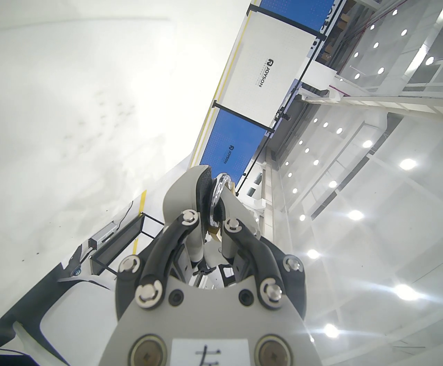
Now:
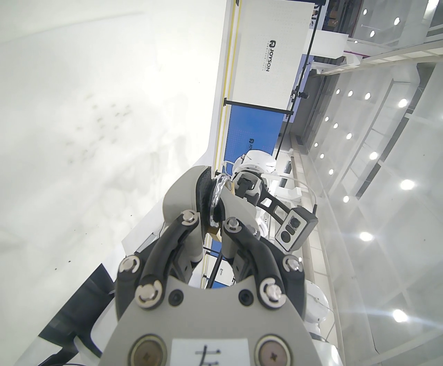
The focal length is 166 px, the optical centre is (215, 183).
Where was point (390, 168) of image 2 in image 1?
[344, 197]
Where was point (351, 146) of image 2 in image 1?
[316, 172]
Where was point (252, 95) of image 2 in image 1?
[241, 104]
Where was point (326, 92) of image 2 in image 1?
[306, 118]
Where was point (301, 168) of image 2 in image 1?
[270, 182]
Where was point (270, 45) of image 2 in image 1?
[268, 63]
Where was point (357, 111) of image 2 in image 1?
[327, 142]
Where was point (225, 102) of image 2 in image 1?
[214, 104]
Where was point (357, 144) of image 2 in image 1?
[321, 170]
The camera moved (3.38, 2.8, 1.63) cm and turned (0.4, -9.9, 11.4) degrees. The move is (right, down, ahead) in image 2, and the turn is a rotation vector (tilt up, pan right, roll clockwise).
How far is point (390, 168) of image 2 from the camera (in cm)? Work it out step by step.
Match in image 1: (344, 197)
Lens distortion: too large to triangulate
Depth by eye ≈ 641.4 cm
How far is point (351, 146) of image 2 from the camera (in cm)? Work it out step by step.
Match in image 1: (316, 172)
Lens distortion: too large to triangulate
Depth by eye ≈ 799.5 cm
